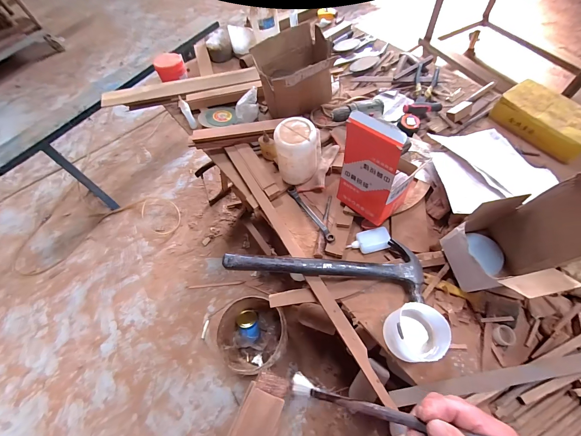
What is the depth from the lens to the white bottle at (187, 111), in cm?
84.1
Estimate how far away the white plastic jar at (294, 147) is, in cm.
66.7
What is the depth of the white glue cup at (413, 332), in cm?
49.7
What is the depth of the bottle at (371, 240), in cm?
62.0
